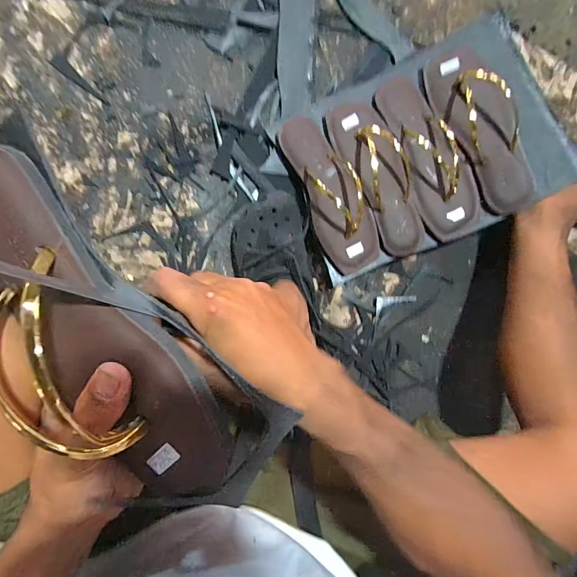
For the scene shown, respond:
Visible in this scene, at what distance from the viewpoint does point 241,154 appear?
0.516m

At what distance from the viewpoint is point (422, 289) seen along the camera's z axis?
0.570 metres

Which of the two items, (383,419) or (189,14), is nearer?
(383,419)

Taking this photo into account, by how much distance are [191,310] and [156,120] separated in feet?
1.271

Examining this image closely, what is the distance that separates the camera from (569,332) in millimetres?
409

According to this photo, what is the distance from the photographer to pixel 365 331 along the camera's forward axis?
569 mm

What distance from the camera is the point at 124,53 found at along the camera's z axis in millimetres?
488

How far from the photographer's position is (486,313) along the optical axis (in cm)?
54.0

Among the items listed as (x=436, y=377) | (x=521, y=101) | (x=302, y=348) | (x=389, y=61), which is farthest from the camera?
(x=436, y=377)

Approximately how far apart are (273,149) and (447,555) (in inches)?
19.72

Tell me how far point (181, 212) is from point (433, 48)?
0.443m

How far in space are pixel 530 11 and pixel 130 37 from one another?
0.619 metres

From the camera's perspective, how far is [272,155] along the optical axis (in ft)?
1.712

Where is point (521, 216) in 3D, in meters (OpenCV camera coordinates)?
(0.326, -0.101, 0.489)

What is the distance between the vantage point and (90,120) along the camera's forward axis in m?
0.487

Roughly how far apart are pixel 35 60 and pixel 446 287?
2.225 feet

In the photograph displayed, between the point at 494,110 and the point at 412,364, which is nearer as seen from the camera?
the point at 494,110

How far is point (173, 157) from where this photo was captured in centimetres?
50.8

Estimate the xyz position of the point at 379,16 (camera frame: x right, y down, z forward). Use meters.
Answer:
(0.136, -0.405, 0.521)

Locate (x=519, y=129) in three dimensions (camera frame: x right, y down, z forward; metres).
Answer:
(0.307, -0.211, 0.464)

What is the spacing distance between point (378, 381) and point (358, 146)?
368mm

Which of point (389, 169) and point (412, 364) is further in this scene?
point (412, 364)

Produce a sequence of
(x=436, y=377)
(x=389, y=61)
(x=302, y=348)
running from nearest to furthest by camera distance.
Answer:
(x=302, y=348), (x=389, y=61), (x=436, y=377)
